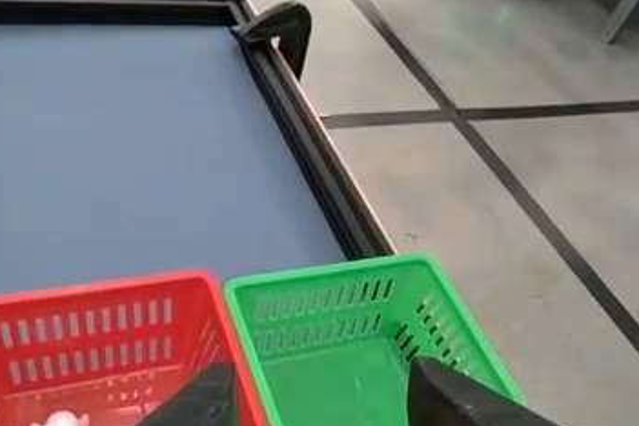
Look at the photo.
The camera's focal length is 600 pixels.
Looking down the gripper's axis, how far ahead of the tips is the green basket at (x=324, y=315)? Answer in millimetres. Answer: 188 millimetres
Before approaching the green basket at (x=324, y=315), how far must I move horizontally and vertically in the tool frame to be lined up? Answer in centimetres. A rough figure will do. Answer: right by 2 centimetres, then down by 6 centimetres
